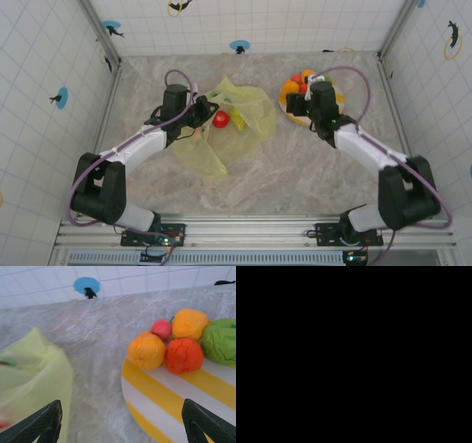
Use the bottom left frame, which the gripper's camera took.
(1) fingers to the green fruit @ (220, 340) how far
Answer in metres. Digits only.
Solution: 0.195
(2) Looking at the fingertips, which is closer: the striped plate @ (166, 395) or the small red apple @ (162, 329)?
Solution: striped plate
